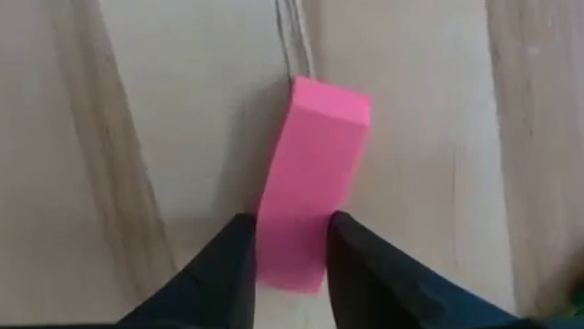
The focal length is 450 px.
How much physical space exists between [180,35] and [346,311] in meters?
0.066

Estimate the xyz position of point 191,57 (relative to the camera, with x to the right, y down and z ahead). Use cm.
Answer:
(-2.2, -2.3, 9.5)

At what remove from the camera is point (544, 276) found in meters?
0.131

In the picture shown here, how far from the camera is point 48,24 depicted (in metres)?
0.087

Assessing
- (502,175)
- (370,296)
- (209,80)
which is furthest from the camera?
(502,175)

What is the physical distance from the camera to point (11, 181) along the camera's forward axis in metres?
0.092

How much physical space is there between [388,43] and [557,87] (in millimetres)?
47

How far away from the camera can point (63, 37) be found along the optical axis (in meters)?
0.088

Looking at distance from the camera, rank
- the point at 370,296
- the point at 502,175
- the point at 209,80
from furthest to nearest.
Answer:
the point at 502,175, the point at 209,80, the point at 370,296

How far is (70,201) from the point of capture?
0.316 ft

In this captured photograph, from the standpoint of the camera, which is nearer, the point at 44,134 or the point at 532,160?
the point at 44,134

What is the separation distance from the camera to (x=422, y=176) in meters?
0.115

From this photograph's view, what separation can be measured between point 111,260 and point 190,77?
47 millimetres

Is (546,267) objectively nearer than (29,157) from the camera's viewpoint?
No

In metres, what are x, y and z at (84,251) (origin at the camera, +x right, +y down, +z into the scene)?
(-0.048, 0.020, 0.100)

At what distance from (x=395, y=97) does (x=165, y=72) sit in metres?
0.054

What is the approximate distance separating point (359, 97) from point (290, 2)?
1.02 inches

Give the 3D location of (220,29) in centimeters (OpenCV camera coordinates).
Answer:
(-1.6, -2.9, 9.5)

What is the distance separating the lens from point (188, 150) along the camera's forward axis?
0.100m

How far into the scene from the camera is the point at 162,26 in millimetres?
92

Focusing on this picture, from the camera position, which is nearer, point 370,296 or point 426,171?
point 370,296

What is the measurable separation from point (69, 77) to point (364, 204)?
75 mm

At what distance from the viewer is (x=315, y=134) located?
0.099 metres
